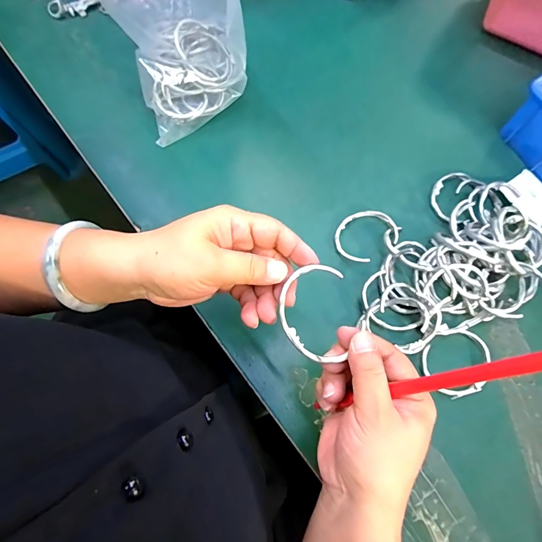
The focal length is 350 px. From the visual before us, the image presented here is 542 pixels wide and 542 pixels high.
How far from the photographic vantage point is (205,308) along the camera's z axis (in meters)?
0.335

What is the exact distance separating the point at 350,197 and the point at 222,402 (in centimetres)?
25.4

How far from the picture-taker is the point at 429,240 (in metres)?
0.376

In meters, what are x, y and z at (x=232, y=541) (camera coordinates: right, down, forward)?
(-0.021, 0.150, 0.196)

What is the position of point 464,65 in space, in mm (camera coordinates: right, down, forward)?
(270, -287, 482)

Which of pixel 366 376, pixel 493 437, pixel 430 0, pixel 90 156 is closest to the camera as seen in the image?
pixel 366 376

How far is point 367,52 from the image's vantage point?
0.482m

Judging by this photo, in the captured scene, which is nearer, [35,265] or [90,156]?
[35,265]

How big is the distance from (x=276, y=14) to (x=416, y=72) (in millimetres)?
204

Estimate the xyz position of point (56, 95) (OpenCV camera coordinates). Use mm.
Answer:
(-248, -203, 413)

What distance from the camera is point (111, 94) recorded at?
0.419m

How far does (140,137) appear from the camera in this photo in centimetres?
40.2

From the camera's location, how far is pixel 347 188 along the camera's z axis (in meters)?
0.400

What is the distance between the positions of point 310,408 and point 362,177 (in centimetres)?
26.1

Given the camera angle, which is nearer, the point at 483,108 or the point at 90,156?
the point at 90,156

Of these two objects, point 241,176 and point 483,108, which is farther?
point 483,108

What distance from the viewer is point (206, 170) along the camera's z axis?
394 millimetres

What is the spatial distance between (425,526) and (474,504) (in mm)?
46

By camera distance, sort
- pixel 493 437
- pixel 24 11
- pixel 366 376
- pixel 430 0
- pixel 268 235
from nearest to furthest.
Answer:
pixel 366 376
pixel 268 235
pixel 493 437
pixel 24 11
pixel 430 0

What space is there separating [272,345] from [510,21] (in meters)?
0.523

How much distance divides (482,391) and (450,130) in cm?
31.7

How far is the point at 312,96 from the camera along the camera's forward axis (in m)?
0.441

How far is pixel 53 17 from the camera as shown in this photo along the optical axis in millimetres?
454
